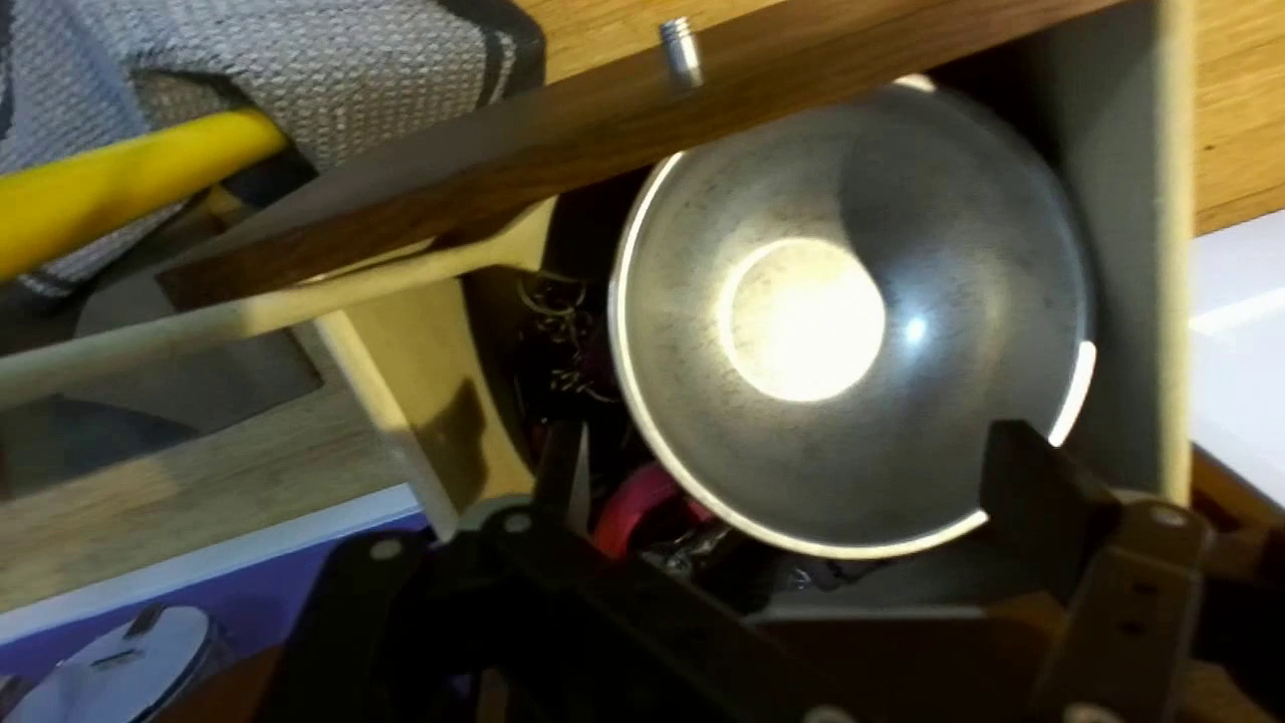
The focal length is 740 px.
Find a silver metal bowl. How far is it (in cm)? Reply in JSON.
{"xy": [849, 314], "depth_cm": 36.1}
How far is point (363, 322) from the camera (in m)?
0.268
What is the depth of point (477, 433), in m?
0.346
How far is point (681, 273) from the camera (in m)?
0.337
